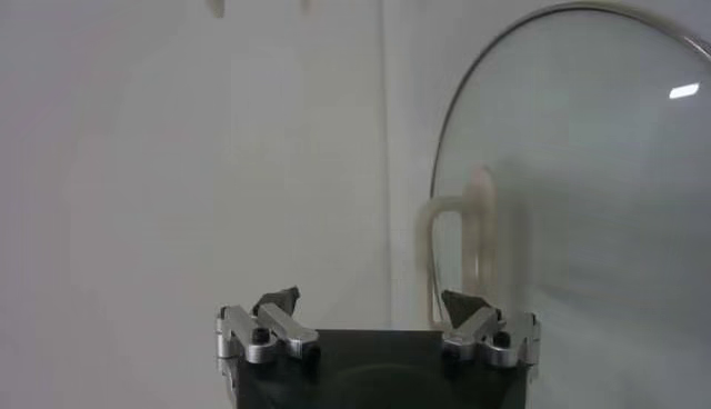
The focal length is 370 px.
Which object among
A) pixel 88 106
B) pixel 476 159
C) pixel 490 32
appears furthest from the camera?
pixel 88 106

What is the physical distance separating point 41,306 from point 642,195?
666 mm

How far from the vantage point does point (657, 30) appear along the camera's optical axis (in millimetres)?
136

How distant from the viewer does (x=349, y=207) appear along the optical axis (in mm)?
537

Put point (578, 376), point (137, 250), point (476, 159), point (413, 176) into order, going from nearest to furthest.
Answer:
1. point (578, 376)
2. point (476, 159)
3. point (413, 176)
4. point (137, 250)

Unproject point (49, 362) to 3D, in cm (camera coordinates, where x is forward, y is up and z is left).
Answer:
(51.1, -22.1, 43.5)

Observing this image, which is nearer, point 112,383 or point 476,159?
point 476,159

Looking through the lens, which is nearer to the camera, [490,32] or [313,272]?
[490,32]

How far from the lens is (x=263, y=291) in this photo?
54.0cm

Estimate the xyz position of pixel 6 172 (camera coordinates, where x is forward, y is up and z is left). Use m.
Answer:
(0.458, 0.042, 0.445)

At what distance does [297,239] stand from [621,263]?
429 millimetres

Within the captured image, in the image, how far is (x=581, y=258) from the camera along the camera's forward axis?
0.583 ft

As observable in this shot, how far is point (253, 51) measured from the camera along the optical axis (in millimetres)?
486

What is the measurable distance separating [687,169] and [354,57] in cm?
44.0

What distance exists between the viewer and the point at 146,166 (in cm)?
48.8

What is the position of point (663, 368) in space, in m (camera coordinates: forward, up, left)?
(0.144, -0.064, -0.122)

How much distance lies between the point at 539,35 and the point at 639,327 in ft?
0.490

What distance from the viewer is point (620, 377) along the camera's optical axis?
0.532 feet

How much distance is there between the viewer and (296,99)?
0.503 metres

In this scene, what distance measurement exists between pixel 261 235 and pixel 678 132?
475 millimetres

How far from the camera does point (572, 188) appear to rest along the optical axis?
180 mm

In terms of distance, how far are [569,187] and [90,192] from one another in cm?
55.1

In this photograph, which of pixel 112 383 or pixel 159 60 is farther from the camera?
pixel 112 383
